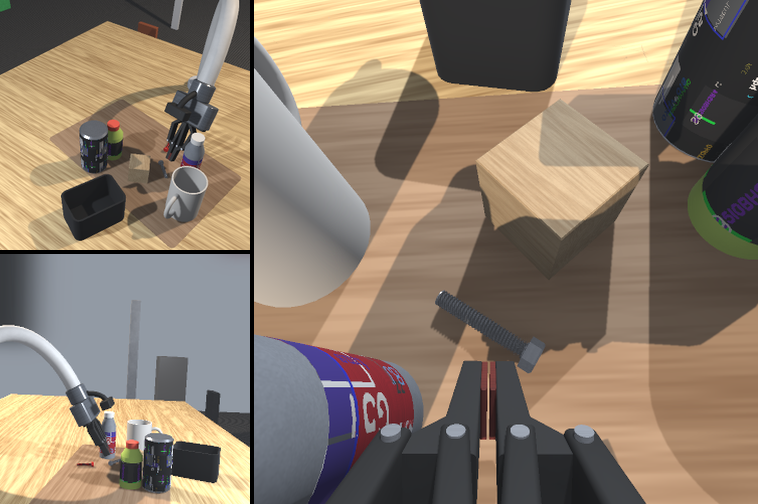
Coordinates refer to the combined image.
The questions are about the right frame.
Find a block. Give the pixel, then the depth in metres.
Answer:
(557, 185), 0.125 metres

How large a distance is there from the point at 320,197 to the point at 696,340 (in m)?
0.170

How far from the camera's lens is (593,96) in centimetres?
20.5

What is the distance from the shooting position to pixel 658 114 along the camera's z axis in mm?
185

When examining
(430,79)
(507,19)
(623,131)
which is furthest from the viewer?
(430,79)

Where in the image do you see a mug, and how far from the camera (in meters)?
(273,185), 0.105 meters

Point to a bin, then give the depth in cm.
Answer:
[496, 21], 17.1 cm

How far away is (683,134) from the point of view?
175mm

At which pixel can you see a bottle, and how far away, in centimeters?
[295, 424], 5.8 centimeters

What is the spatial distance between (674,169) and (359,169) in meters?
0.179

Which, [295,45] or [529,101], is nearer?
[529,101]

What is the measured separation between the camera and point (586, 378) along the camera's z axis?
14.4 cm

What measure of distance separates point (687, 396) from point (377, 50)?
0.910 ft

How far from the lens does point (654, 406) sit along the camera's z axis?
0.140 metres

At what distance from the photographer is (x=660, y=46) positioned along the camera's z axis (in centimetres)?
22.1

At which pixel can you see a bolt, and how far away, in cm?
(493, 331), 14.4 cm

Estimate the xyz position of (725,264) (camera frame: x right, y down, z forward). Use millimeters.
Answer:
(105, 6, 162)

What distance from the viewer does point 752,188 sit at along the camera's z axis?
131 mm

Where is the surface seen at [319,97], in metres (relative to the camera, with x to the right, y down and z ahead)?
(-0.124, -0.104, 0.212)

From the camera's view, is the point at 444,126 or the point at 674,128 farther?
the point at 444,126

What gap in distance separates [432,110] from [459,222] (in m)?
0.084

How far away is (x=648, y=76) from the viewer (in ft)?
0.691
